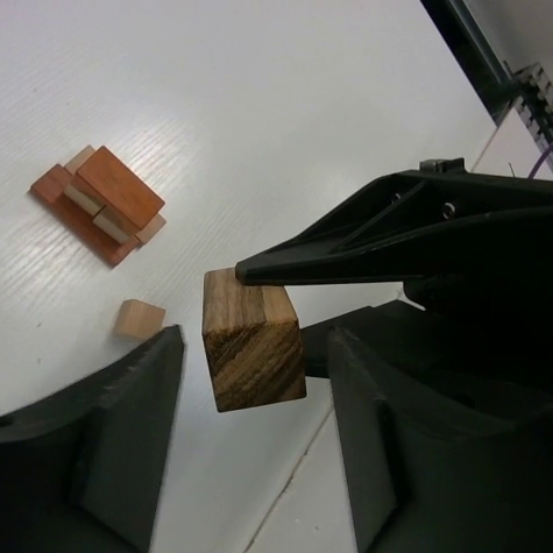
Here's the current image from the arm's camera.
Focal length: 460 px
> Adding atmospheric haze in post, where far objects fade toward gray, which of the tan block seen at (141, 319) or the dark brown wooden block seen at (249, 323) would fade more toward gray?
the tan block
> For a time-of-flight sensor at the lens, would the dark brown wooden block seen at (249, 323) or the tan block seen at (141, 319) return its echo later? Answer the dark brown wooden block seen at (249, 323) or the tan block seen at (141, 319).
the tan block
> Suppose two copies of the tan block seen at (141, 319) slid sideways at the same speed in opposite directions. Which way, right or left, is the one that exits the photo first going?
left
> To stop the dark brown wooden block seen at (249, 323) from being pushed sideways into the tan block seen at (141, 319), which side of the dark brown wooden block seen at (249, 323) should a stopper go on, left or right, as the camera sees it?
left
